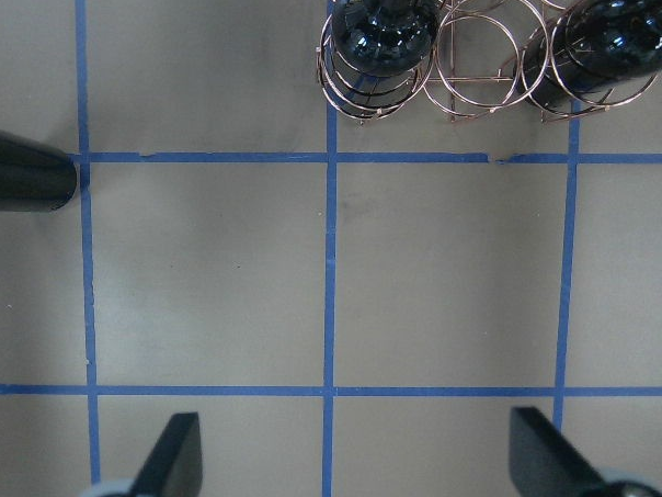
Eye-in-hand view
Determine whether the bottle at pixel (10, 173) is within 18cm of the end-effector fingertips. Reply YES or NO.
NO
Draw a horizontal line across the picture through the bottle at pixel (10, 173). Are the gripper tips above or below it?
below
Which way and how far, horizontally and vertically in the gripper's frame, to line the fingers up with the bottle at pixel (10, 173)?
left 23.9cm, up 7.8cm
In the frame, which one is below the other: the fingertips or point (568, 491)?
point (568, 491)
